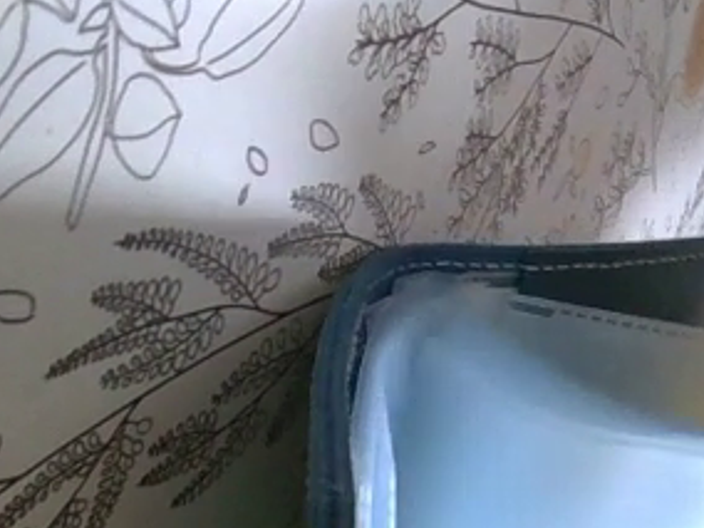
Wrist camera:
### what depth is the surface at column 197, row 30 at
Close to 0.091 meters.

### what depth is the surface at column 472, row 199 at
Close to 0.162 meters.

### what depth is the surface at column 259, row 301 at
Close to 0.113 meters.

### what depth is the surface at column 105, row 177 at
Close to 0.086 meters.

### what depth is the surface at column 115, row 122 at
Close to 0.085 meters.

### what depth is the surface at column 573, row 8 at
Close to 0.179 meters.

